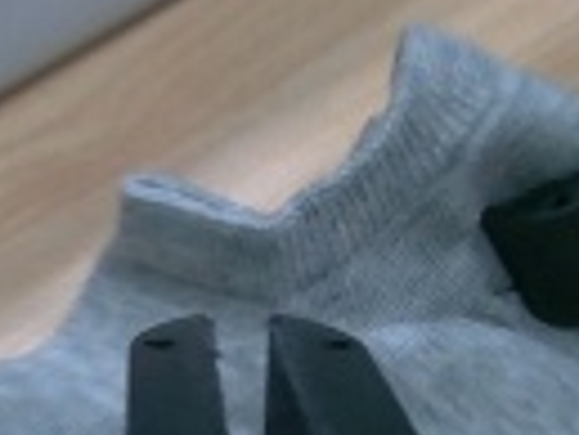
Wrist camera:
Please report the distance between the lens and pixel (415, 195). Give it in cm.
15.5cm.
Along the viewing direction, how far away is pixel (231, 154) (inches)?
7.6in.
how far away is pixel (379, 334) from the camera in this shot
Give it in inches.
6.0in.
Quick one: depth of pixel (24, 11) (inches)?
7.1in.
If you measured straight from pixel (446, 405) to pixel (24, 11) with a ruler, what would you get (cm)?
10.4cm.
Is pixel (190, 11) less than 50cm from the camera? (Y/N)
Y.
